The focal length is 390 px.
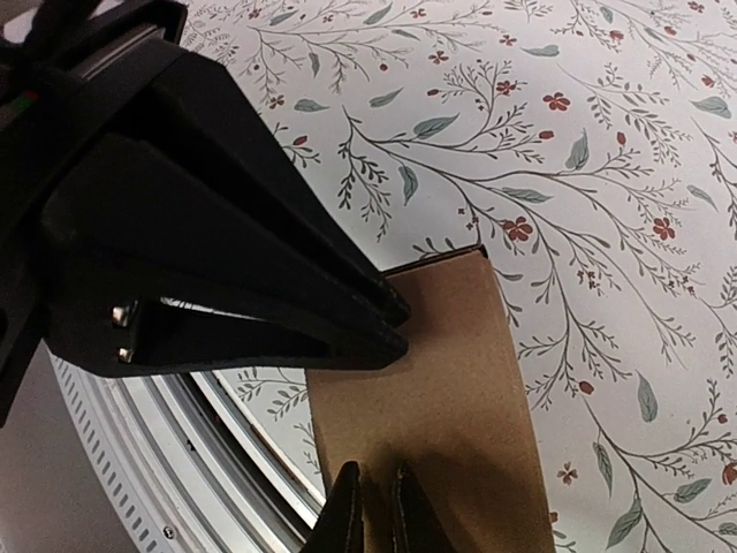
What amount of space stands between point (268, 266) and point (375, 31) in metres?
0.30

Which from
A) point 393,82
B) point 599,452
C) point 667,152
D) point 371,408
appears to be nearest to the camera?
point 371,408

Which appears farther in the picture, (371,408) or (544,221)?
(544,221)

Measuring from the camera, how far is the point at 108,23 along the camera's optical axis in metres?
0.06

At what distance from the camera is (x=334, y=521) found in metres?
0.07

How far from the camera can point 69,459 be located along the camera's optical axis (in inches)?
10.49

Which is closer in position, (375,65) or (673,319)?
(673,319)

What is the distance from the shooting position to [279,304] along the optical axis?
0.07 metres

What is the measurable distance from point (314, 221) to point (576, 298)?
16.2 cm

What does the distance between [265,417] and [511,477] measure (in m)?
0.17

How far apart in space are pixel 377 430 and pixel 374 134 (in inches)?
8.08

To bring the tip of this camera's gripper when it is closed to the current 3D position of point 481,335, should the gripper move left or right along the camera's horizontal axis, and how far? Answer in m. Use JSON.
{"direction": "right", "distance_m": 0.028}

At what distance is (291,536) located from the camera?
0.20m

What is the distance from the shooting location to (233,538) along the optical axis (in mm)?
203

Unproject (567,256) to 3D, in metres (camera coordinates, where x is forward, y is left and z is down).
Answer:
(0.193, -0.106, -0.010)

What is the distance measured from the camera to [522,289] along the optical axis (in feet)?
0.65

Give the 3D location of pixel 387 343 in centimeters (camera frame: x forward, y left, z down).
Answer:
(8.9, -0.4, 1.6)

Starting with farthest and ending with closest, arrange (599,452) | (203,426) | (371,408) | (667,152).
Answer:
(203,426)
(667,152)
(599,452)
(371,408)

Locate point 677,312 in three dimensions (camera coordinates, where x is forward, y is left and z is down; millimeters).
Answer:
(164, -164, 21)

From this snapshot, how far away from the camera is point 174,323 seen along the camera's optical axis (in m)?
0.09

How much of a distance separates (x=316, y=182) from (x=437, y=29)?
0.16 meters

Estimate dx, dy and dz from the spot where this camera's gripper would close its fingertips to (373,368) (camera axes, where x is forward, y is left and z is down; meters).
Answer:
(0.007, 0.000, -0.028)

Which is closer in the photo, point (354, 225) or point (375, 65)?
point (354, 225)

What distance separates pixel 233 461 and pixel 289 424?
50 mm

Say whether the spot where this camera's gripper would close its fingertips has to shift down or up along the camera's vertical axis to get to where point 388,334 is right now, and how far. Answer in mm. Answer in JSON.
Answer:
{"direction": "up", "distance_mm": 39}

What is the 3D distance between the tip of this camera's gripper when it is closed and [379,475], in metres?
0.002

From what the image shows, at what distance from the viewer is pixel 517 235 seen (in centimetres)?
20.5
